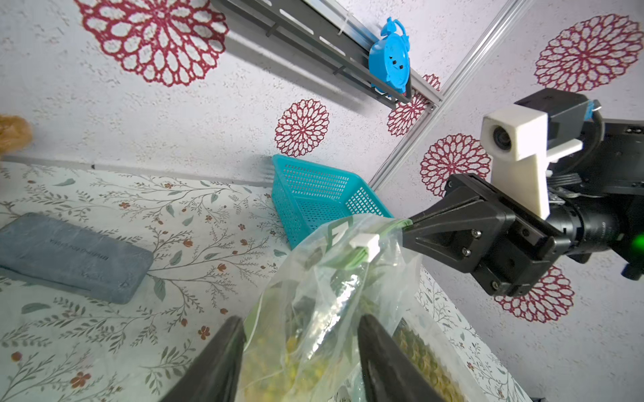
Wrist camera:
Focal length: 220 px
Prompt: If the gripper travels 3 inches the way it's pointing, do its fingertips stop short of the point level with the floral table cover at pixel (105, 330)?
Response: Yes.

Prompt: The grey block at pixel (69, 254) needs to end up where the floral table cover at pixel (105, 330) is; how far left/right, up/down and forward/back should it go by the camera's axes?
Response: Right by 2.1 inches, down by 3.4 inches and back by 0.3 inches.

